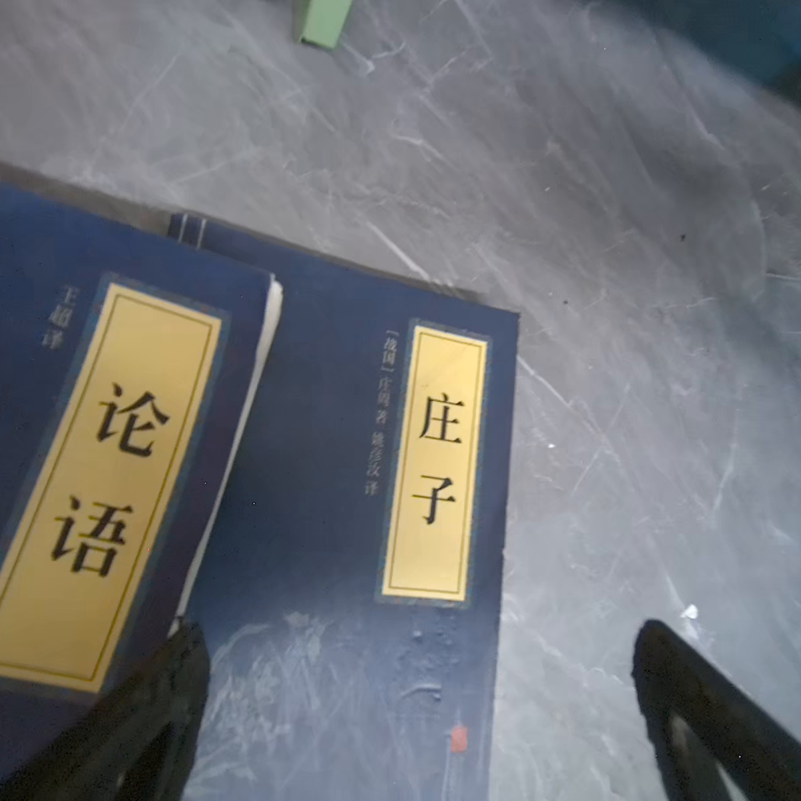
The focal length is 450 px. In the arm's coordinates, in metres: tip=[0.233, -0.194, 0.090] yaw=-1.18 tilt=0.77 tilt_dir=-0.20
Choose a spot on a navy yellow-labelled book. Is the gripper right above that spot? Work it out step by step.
Navy yellow-labelled book: pixel (33, 352)
Spot straight below the gripper: (333, 579)
Offset right in the image ≈ -0.084 m
Offset up in the image ≈ 0.064 m
Image right, in the arm's axes = (cos(yaw), sin(yaw)) = (cos(-1.18), sin(-1.18)) = (0.381, -0.925)
Image up, in the arm's axes = (-sin(yaw), cos(yaw)) = (0.925, 0.381)
Move = offset right × image right + offset up × image up = -0.084 × (0.381, -0.925) + 0.064 × (0.925, 0.381) = (0.027, 0.102) m
New position = tip + move = (0.233, -0.194) + (0.027, 0.102) = (0.260, -0.092) m
Distance to move = √(0.027² + 0.102²) = 0.106 m
Lined up (within 0.02 m)? 0.106 ≥ 0.02, so no
